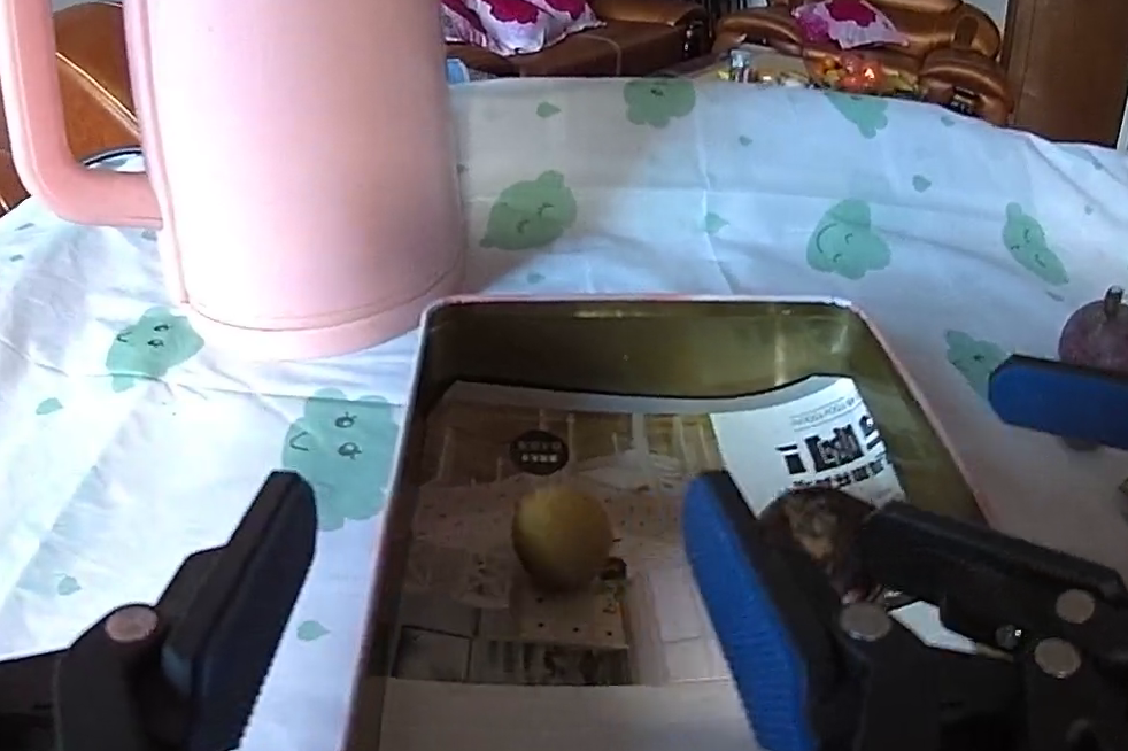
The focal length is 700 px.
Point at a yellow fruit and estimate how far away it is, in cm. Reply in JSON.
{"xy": [561, 536], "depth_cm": 17.1}
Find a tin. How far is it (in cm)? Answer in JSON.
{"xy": [633, 330], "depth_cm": 23.4}
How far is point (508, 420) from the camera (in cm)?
23.8
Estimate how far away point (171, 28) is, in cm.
22.0
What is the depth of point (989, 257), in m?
0.342
